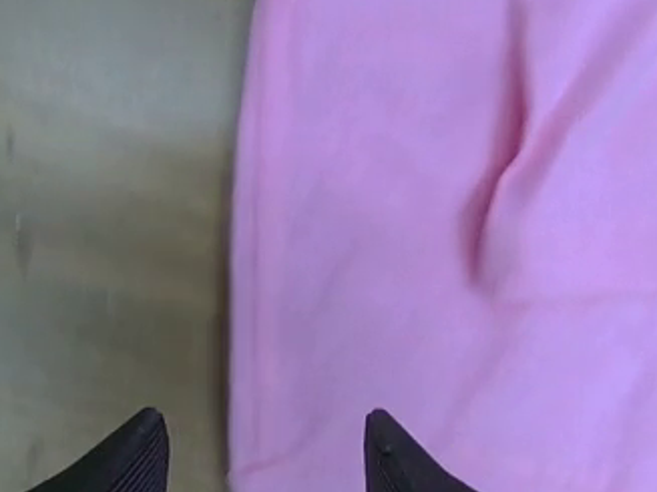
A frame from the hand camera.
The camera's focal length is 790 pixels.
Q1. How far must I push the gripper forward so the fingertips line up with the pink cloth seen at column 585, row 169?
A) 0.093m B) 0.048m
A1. A) 0.093m

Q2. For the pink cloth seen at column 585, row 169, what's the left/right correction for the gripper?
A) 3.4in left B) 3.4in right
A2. B) 3.4in right

